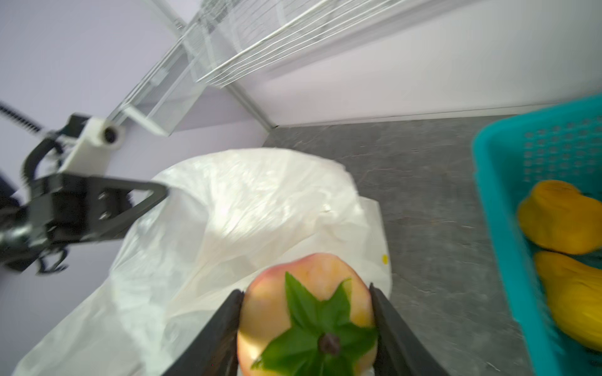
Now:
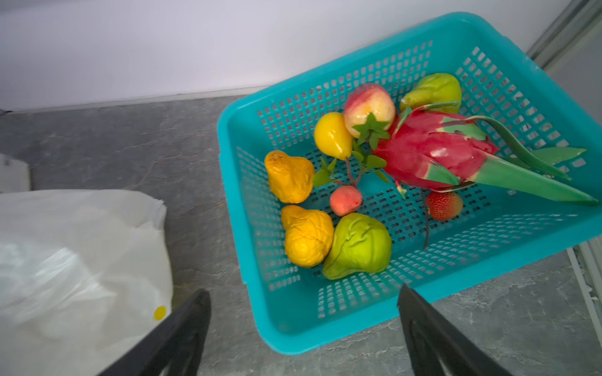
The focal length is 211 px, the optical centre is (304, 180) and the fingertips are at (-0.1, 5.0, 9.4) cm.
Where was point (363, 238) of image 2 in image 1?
out of view
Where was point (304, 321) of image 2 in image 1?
out of view
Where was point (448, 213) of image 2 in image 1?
out of view
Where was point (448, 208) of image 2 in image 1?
out of view
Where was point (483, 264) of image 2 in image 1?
out of view
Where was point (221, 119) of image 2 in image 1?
[479, 135]
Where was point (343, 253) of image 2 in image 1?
out of view
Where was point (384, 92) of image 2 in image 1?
out of view
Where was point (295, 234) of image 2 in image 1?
[584, 293]
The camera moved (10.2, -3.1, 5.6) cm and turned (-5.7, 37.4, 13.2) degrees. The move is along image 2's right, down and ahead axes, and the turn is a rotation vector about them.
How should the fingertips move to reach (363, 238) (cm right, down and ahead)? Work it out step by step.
Match in image 1: out of view, so can't triangulate
Depth by eye ≈ 23.2 cm
Right of the camera ≈ 6.6 cm
Down from the camera ≈ 5.9 cm
Offset = (right, down, depth) − fingertips = (6.6, 5.9, 23.2) − (-0.1, 5.0, 9.4) = (6.7, 0.9, 13.8) cm
Between the fingers? no
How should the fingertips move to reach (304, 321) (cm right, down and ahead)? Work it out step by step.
Match in image 1: out of view, so can't triangulate
Depth by eye ≈ 19.2 cm
Right of the camera ≈ 0.0 cm
Down from the camera ≈ 12.0 cm
Offset = (right, down, depth) − fingertips = (0.0, 12.0, 19.2) − (-0.1, 5.0, 9.4) = (0.1, 7.0, 9.8) cm
Between the fingers? no
